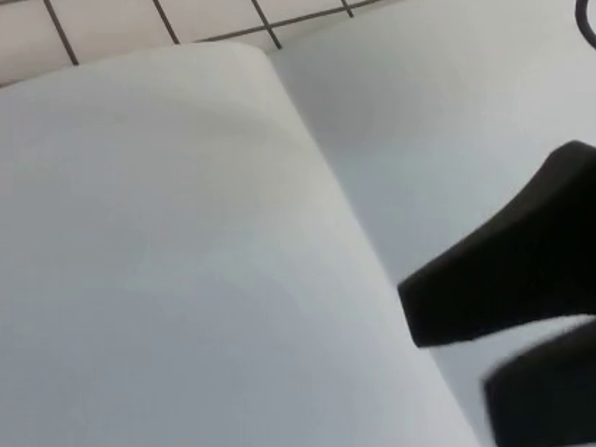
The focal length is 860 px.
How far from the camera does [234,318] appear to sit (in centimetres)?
38.4

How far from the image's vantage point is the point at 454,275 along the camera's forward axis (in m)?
0.24

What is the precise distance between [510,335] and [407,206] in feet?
0.27

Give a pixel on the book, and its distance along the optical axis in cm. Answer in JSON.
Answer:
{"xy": [158, 295], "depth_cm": 38.1}

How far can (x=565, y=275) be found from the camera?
236mm

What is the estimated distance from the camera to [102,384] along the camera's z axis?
0.36 m

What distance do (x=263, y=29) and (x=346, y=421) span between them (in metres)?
0.21

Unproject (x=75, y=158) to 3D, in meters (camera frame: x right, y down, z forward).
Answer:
(-0.100, -0.029, 0.398)

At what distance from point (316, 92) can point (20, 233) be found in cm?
16.3

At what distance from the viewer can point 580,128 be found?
49.3 cm

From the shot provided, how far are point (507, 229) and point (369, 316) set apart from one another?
16.9 centimetres

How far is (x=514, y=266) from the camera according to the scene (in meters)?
0.24

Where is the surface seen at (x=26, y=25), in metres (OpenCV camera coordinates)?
(-0.128, -0.094, 0.424)

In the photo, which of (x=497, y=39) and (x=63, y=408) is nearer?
(x=63, y=408)

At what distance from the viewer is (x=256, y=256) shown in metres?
0.40

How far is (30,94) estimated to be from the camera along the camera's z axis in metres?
0.41
